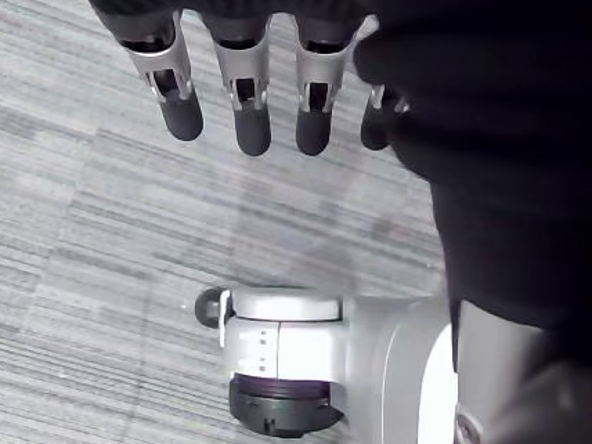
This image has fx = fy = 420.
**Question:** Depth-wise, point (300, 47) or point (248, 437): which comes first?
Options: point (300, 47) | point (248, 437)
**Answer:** point (300, 47)

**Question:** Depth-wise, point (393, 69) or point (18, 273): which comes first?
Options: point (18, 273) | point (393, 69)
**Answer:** point (393, 69)

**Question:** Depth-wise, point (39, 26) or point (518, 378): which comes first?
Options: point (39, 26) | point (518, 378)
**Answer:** point (518, 378)

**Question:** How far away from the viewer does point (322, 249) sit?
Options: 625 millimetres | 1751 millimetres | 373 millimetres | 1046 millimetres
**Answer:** 625 millimetres

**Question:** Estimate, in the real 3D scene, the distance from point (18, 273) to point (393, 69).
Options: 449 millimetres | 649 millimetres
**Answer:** 649 millimetres

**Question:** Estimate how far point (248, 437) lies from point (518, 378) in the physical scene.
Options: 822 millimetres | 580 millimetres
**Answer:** 580 millimetres

